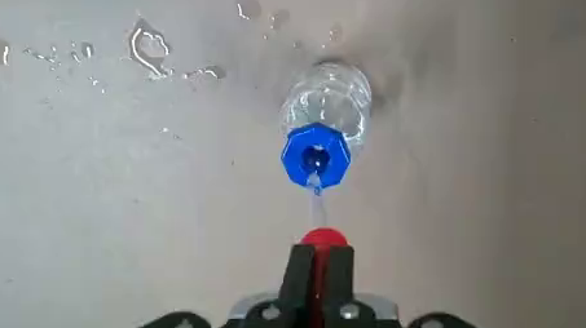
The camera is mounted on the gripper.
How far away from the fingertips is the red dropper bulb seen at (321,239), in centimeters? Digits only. 0.9
